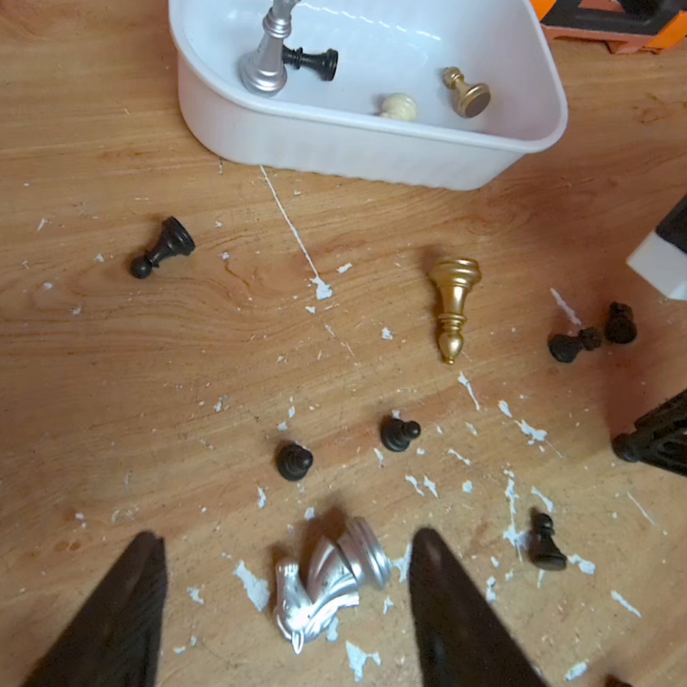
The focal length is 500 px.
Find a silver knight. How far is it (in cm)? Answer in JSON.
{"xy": [328, 573], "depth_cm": 20.8}
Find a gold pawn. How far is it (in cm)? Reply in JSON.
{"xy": [466, 92], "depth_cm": 35.7}
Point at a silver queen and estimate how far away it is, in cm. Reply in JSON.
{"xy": [278, 35], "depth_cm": 28.8}
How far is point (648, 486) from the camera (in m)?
0.293
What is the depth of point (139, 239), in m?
0.261
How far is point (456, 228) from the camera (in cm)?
33.0
